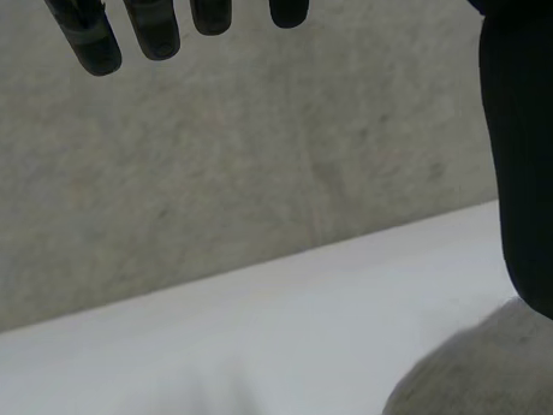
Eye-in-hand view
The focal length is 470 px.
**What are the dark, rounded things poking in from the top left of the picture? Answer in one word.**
Fingers

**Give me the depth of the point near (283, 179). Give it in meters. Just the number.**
0.678

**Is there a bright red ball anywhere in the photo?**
No, there is no red ball in the photo.

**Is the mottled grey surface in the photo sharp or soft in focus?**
The mottled grey surface looks soft and slightly blurry.

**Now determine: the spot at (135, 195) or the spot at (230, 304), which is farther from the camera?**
spot at (135, 195)

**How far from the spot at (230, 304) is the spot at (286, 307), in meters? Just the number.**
0.074

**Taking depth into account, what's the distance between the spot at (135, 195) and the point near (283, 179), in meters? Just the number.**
0.202

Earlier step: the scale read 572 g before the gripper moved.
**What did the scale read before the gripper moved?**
The scale read 572 g before the gripper moved.

